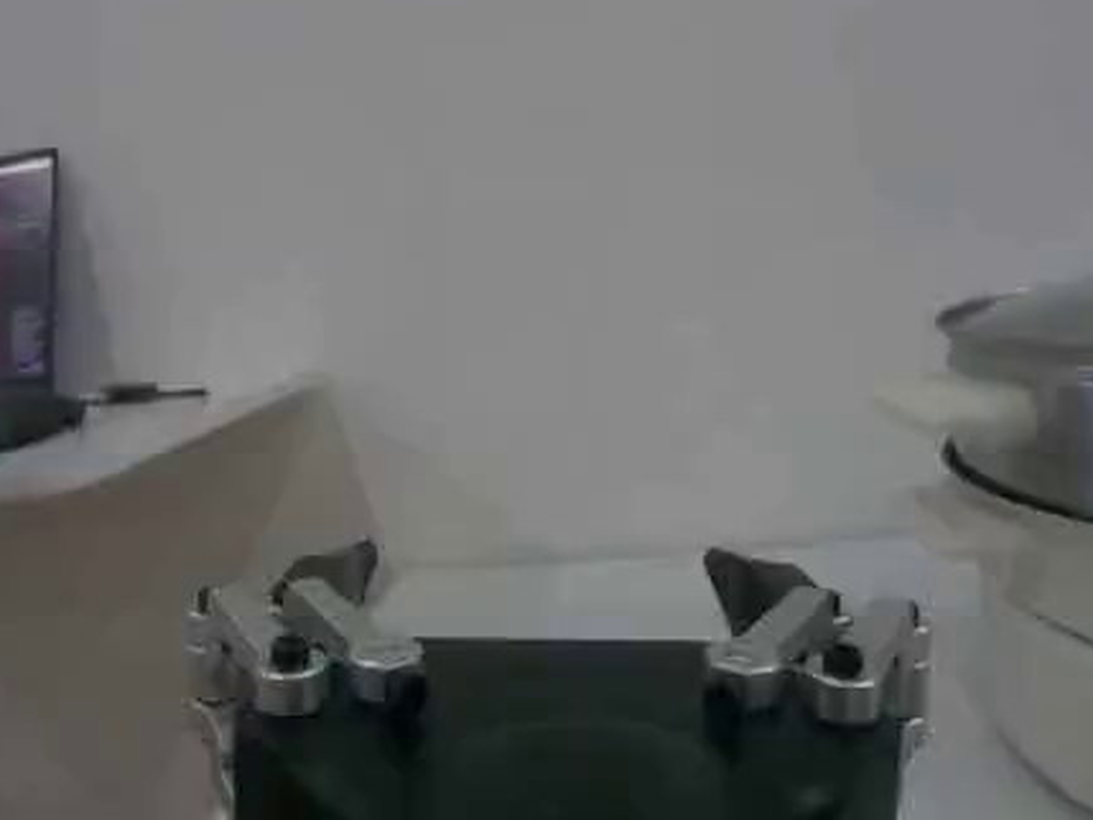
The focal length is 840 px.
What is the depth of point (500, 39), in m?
0.754
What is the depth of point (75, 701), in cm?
90.6
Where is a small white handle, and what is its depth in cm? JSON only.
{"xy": [951, 406], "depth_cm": 37.3}
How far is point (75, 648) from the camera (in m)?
0.893
